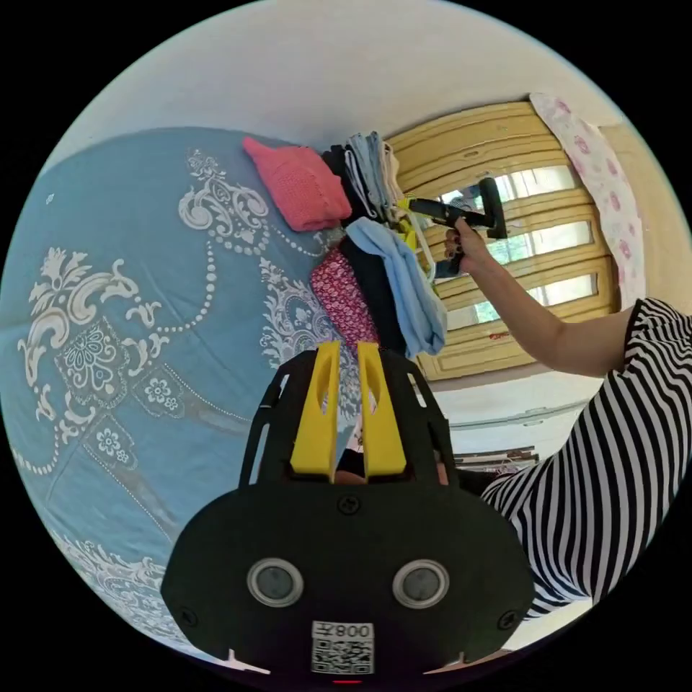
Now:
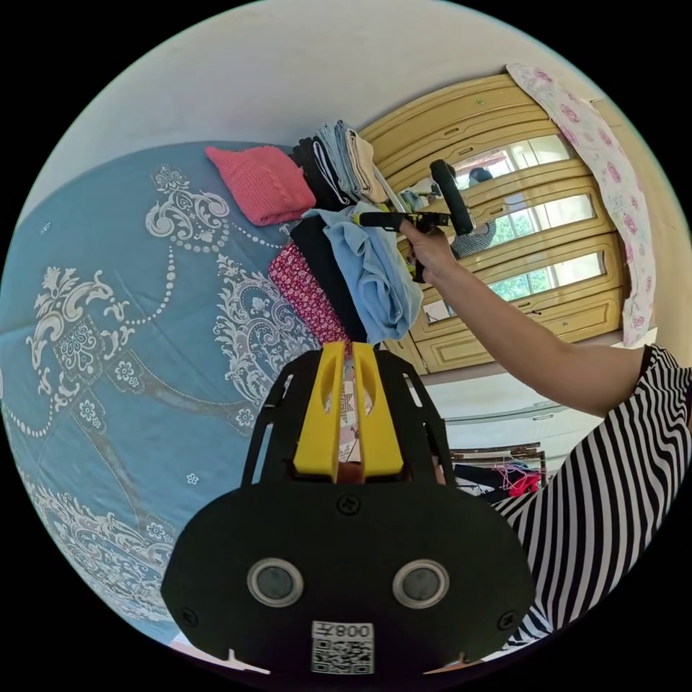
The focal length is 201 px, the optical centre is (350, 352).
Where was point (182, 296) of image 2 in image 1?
[225, 302]
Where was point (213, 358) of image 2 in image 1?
[261, 373]
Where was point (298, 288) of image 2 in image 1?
[343, 302]
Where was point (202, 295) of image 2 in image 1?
[246, 303]
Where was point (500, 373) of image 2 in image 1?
[496, 382]
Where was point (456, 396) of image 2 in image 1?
[453, 404]
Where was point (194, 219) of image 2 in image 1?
[233, 214]
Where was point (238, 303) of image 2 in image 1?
[283, 313]
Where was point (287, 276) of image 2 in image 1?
[334, 289]
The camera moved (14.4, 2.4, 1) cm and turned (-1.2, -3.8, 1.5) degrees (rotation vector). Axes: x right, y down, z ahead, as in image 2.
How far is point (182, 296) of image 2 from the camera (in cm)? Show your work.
Same point in image 1: (225, 302)
Lens distortion: too large to triangulate
Estimated depth ≈ 33.3 cm
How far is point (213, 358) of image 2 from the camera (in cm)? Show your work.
Same point in image 1: (261, 373)
Lens distortion: too large to triangulate
Estimated depth ≈ 37.0 cm
